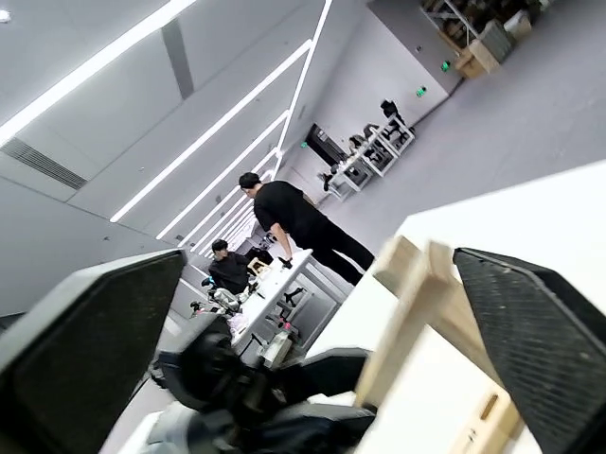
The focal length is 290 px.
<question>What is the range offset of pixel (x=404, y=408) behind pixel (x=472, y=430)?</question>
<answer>11.7 cm</answer>
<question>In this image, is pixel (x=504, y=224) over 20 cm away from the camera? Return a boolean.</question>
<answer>true</answer>
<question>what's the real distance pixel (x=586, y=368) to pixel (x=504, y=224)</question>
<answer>53.5 cm</answer>
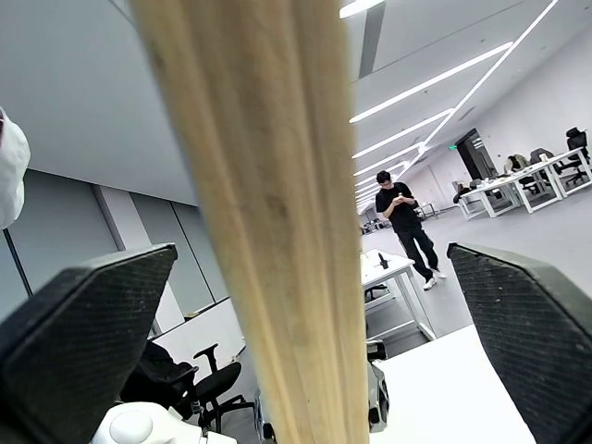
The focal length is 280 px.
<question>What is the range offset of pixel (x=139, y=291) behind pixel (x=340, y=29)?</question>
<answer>3.3 cm</answer>
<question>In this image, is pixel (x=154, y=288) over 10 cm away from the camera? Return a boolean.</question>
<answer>false</answer>
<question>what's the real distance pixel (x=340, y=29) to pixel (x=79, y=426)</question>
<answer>8.6 cm</answer>
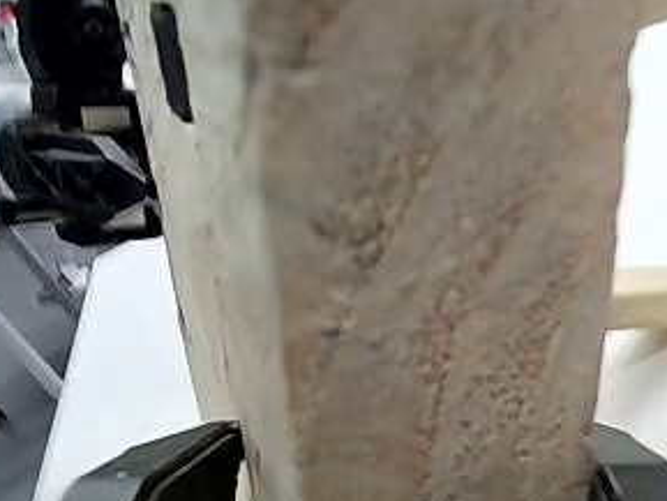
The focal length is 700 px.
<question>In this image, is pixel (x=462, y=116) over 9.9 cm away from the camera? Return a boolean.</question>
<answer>false</answer>
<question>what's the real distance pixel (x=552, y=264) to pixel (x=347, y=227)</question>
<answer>2.0 cm</answer>
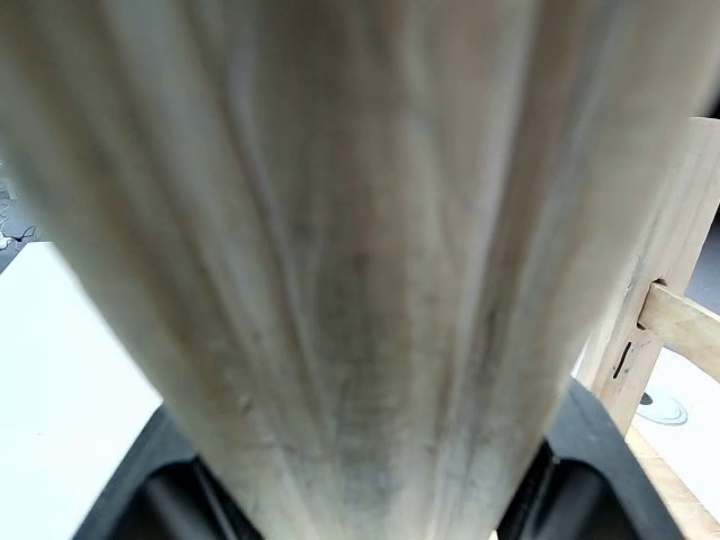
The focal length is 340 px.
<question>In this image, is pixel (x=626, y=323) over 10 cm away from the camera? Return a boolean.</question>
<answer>true</answer>
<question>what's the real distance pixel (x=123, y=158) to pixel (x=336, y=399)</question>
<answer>4.3 cm</answer>
